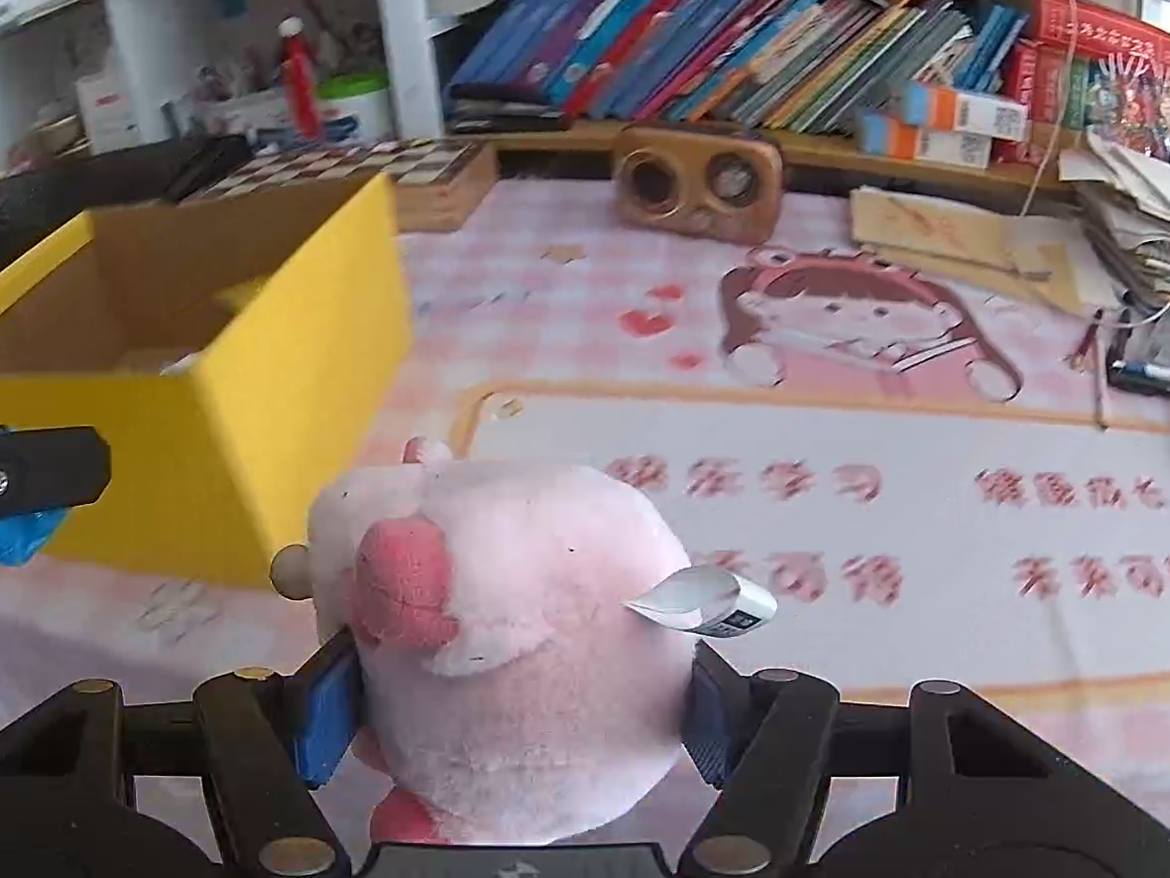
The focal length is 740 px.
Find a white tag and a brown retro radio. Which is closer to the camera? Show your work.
White tag: at (697, 600), depth ≈ 10.6 cm
Brown retro radio: at (714, 184), depth ≈ 53.9 cm
Comparison: 10.6 < 53.9
Closer: white tag
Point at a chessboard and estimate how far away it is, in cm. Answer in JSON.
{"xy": [443, 179], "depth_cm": 60.3}
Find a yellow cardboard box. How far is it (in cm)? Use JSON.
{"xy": [229, 439], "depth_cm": 26.8}
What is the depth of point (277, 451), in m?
0.307
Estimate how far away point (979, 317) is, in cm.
46.4
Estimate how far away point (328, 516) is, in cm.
12.5
